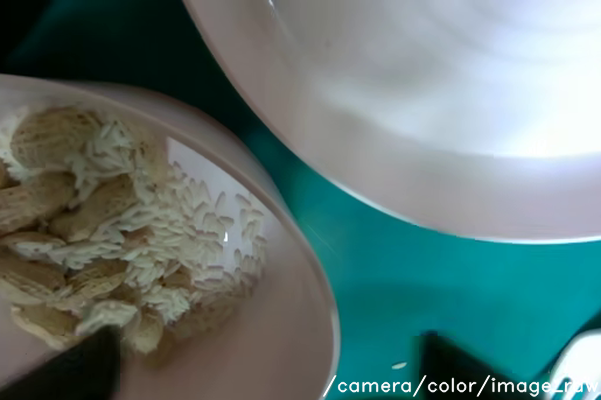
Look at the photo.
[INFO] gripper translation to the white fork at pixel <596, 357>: right by 12.7 cm; down by 4.2 cm; forward by 3.5 cm
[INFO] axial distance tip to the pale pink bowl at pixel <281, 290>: 2.3 cm
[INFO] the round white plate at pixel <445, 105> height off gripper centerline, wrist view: up by 5.4 cm
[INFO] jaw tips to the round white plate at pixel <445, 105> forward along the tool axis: 2.9 cm
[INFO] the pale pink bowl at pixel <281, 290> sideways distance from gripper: right by 0.4 cm
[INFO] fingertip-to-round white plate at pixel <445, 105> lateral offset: right by 4.6 cm
